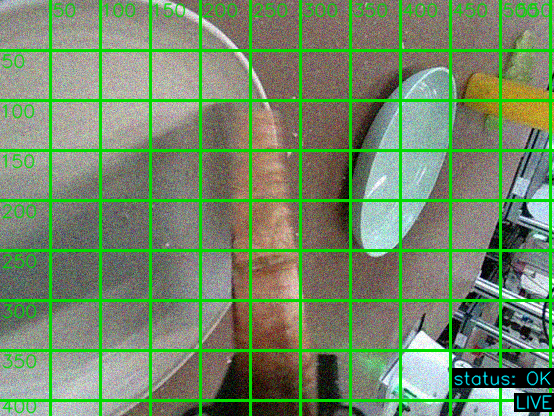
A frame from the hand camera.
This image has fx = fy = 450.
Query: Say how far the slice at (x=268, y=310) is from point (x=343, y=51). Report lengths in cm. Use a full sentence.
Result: The actual distance between the slice at (x=268, y=310) and point (x=343, y=51) is close to 25.2 cm.
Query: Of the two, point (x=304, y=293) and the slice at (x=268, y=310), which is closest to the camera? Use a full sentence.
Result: Between point (x=304, y=293) and the slice at (x=268, y=310), the one that comes first in depth is the slice at (x=268, y=310).
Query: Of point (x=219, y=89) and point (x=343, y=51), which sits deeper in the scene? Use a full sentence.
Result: Checking point (x=219, y=89) against point (x=343, y=51), the farther from the camera turns out to be point (x=343, y=51).
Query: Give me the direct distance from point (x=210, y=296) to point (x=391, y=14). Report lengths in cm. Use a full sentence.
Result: Going straight from point (x=210, y=296) to point (x=391, y=14) covers 26.4 cm.
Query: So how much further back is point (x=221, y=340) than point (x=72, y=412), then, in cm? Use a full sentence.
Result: The front-to-back separation from point (x=72, y=412) back to point (x=221, y=340) is 11.4 cm.
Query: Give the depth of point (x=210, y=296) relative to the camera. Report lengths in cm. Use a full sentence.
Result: From the viewpoint of this photo, point (x=210, y=296) is 28.3 cm away.
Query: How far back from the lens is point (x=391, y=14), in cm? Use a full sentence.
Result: Along the camera's viewing axis, point (x=391, y=14) is 36.2 cm out.
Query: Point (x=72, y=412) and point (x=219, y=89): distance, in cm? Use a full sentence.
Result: The direct distance between point (x=72, y=412) and point (x=219, y=89) works out to 17.6 cm.
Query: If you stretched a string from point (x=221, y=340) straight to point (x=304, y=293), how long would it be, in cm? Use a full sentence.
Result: The 3D distance between point (x=221, y=340) and point (x=304, y=293) comes to 11.4 cm.
